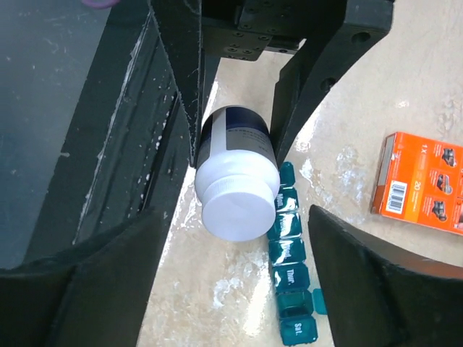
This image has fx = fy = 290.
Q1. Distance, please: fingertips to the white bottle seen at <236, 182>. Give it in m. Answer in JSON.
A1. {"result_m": 0.017}

